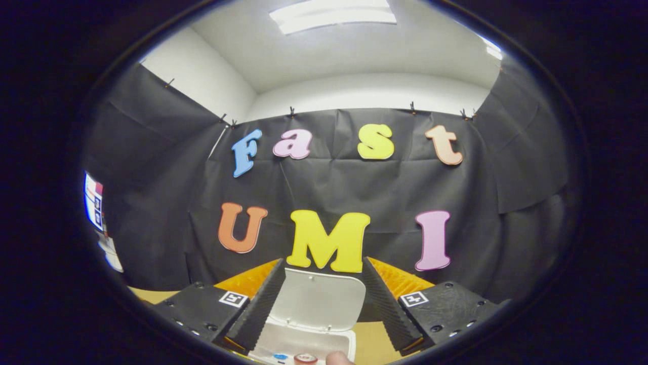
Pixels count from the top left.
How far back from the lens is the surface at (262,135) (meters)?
0.965m
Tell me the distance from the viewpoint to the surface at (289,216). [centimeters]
71.6cm
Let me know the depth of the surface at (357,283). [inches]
8.8in
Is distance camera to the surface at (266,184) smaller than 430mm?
no
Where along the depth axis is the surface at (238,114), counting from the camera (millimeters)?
1552mm
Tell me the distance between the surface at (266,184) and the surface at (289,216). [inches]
9.8in
